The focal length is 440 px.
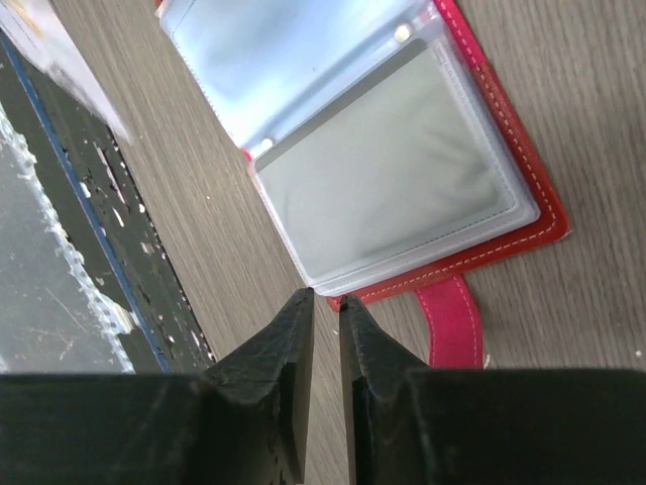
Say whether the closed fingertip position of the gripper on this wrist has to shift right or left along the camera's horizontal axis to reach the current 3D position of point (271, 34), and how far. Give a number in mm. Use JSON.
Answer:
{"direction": "left", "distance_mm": 19}

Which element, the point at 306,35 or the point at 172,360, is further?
the point at 172,360

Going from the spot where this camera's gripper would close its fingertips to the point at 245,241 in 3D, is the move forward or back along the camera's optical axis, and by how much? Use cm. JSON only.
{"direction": "forward", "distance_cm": 7.2}

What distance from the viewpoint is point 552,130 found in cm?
12.5

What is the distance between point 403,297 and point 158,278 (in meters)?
0.172

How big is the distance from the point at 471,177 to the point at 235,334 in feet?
0.573

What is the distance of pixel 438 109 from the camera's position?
0.129 meters

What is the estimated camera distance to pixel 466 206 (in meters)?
0.134

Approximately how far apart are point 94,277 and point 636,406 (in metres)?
0.349

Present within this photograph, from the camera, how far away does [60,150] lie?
28.5cm

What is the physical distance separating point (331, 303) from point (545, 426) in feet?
0.541

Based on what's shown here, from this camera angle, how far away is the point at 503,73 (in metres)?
0.127

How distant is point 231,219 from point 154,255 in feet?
0.265

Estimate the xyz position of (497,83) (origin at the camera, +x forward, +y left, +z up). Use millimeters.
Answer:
(128, -51, 47)

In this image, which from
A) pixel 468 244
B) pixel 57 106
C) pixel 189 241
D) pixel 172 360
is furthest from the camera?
pixel 172 360

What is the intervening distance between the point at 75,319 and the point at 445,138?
1.201ft

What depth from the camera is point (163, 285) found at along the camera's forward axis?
28.2cm

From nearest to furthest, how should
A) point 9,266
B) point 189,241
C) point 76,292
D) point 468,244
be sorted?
1. point 468,244
2. point 189,241
3. point 76,292
4. point 9,266

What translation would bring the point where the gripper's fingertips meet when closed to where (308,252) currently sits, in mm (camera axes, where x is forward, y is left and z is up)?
(29, 7, 16)

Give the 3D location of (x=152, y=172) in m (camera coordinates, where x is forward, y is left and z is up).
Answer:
(0.243, 0.093, 0.039)

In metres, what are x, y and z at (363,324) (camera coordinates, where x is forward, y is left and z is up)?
(0.109, -0.010, -0.021)

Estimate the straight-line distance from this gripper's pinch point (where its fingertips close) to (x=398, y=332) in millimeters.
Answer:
52

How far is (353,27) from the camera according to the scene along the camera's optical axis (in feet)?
0.454

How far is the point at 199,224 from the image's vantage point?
237 mm

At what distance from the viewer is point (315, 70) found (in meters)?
0.150

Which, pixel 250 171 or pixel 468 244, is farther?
pixel 250 171

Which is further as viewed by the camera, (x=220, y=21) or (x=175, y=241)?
(x=175, y=241)
